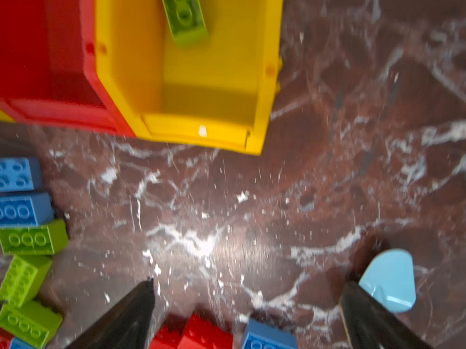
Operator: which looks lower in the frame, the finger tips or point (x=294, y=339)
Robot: Point (x=294, y=339)
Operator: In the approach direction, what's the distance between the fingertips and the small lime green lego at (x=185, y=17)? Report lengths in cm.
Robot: 15.6
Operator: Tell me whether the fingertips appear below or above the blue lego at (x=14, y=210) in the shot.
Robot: Below
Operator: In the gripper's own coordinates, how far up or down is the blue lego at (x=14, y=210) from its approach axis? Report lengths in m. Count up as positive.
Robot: -0.046
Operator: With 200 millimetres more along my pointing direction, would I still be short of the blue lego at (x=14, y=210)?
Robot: Nope
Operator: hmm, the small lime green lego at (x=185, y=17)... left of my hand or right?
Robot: left
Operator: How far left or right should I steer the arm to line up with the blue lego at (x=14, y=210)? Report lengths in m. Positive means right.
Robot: -0.260
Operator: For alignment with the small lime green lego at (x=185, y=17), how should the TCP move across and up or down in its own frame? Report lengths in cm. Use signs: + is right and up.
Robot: [-5.1, 12.7]
